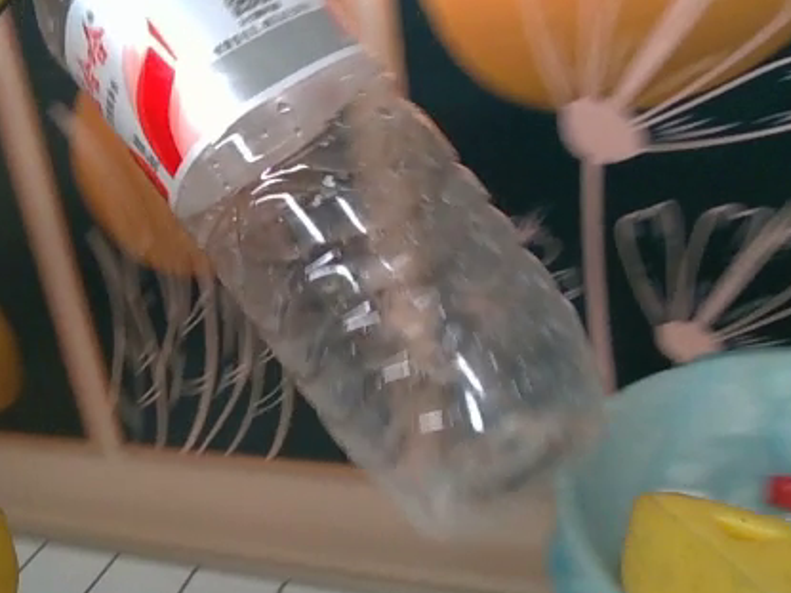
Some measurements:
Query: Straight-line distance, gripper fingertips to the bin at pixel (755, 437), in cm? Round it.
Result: 42 cm
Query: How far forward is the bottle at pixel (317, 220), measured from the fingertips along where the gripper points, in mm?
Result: 85 mm
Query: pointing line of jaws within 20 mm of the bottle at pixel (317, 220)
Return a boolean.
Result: true
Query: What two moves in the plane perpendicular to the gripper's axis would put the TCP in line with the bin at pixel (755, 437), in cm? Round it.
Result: 25 cm to the right / 20 cm down
